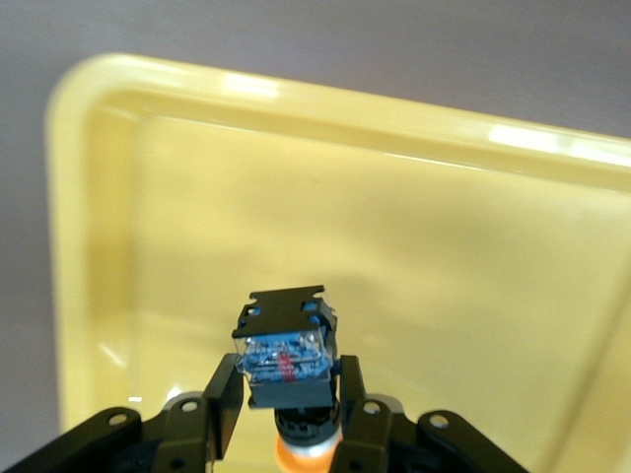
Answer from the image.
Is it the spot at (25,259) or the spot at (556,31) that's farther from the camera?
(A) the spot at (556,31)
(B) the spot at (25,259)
B
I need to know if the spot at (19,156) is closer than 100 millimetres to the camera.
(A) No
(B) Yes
A
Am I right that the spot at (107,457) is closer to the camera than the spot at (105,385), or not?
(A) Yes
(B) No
A
